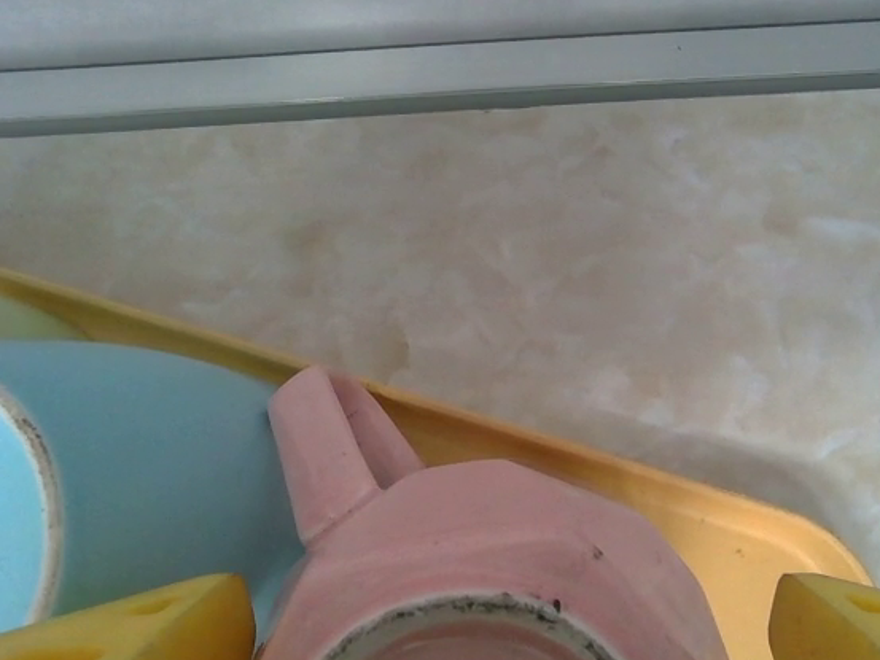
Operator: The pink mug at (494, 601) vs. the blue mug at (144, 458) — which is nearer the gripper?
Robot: the pink mug
